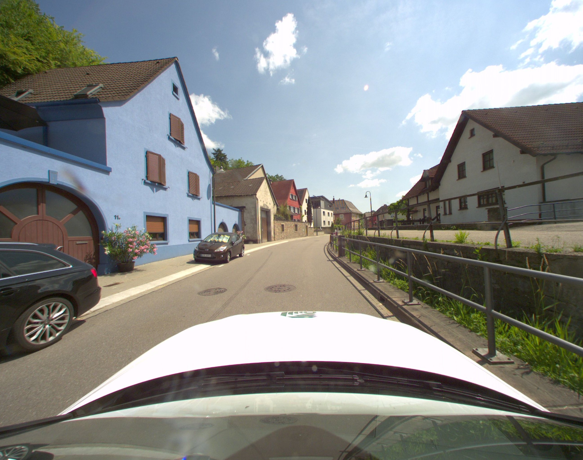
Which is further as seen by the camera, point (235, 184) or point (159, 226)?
point (235, 184)

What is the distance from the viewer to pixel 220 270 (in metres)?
8.54

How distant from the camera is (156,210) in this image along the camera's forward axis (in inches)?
436

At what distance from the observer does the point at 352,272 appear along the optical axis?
744 centimetres

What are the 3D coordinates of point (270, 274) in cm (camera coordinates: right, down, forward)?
(-88, 159, 772)

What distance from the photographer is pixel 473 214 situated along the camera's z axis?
17.2 m

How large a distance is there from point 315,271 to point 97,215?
8303 millimetres

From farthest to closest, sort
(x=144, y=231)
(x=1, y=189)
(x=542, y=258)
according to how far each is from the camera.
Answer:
(x=144, y=231)
(x=1, y=189)
(x=542, y=258)

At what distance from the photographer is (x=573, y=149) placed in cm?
1168

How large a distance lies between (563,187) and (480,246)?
14742 millimetres

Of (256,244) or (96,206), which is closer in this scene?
(96,206)

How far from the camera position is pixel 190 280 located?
6940 mm

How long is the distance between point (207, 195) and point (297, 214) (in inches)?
1187

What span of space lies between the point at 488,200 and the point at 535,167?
11.9 ft

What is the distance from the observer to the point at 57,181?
670cm

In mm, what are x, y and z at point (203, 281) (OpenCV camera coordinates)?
(-2847, 1623, 6752)

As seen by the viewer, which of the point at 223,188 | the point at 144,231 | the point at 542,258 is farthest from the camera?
the point at 223,188

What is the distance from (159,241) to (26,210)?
4.53m

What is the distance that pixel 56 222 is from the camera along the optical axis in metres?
6.94

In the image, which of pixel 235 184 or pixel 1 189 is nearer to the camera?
pixel 1 189

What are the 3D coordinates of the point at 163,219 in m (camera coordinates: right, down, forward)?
(-7.10, -0.48, 11.71)

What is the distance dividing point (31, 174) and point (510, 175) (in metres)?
22.7

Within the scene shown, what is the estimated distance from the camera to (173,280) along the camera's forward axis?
714 cm
